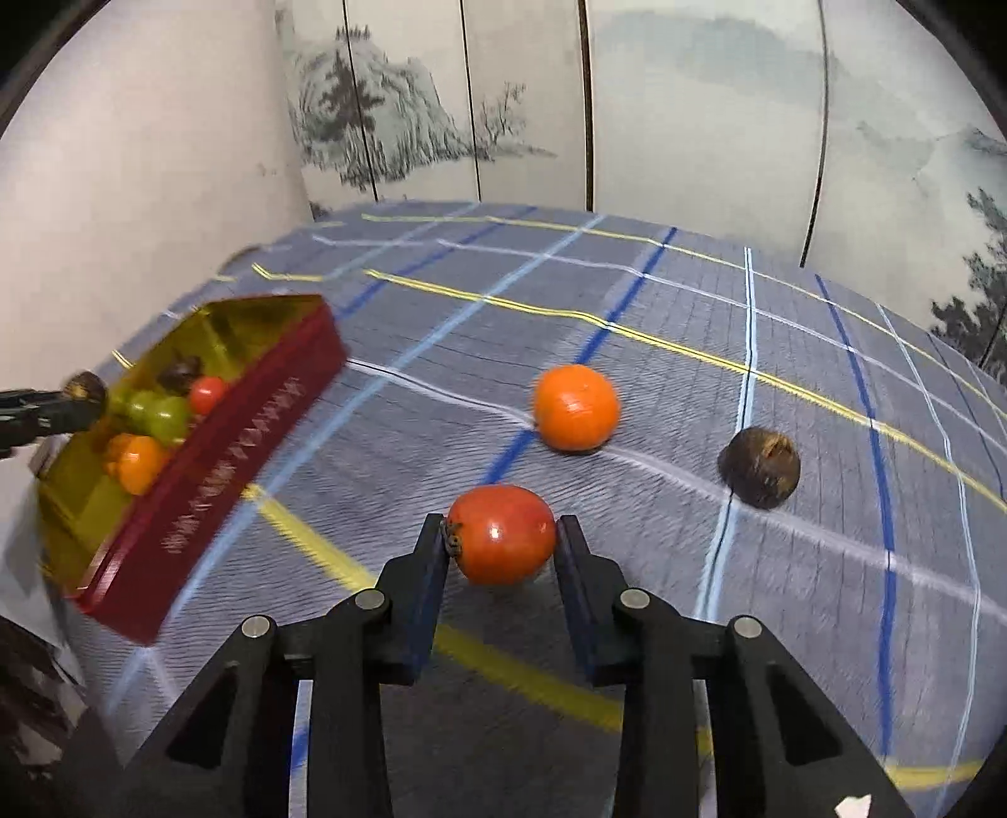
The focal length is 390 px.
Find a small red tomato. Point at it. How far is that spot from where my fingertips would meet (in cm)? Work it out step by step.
Where the fingertips would meet: pixel (503, 533), depth ≈ 12.9 cm
Small red tomato: pixel (501, 529), depth ≈ 10.5 cm
Forward = object depth - fingertip depth = 10.5 - 12.9 = -2.4 cm
Right of the fingertips ≈ -0.1 cm
Down from the fingertips ≈ -0.8 cm
Total distance = √(forward² + right² + down²) = √((-2.4)² + (-0.1)² + (-0.8)²) = 2.5 cm
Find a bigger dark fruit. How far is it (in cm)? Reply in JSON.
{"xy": [760, 461], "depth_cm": 13.9}
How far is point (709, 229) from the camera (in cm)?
65.8
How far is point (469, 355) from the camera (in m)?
0.24
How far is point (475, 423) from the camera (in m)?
0.20
